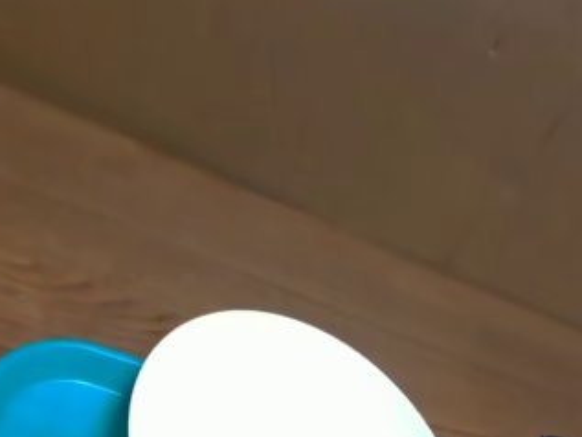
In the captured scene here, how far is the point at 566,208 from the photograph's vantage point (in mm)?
653

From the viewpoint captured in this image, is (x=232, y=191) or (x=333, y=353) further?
(x=232, y=191)

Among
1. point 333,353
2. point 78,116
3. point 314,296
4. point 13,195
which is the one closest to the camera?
point 333,353

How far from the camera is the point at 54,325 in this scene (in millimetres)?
329

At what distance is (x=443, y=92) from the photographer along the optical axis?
1.931ft

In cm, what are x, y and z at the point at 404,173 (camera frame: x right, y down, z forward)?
(11.5, -4.5, 62.8)

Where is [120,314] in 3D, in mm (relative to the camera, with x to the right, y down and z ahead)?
(-108, 61, 365)

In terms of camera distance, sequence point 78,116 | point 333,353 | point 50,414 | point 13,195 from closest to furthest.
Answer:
point 50,414 → point 333,353 → point 13,195 → point 78,116

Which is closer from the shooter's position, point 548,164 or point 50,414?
point 50,414

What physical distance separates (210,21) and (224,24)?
14 mm

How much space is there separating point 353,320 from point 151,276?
0.176 m

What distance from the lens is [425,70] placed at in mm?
577

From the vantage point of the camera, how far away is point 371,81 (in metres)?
0.582

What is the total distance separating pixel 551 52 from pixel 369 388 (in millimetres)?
381

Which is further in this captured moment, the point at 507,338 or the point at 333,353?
the point at 507,338

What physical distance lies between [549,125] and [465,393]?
285 mm

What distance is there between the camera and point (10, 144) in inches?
18.68

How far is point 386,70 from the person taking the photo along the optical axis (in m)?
0.577

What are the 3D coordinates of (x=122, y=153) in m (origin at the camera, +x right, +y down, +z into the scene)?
(-0.161, -0.061, 0.558)

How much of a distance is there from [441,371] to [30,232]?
33.7 centimetres

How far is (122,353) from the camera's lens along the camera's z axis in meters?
0.311

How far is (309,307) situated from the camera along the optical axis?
1.571 ft

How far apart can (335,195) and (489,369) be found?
0.228m
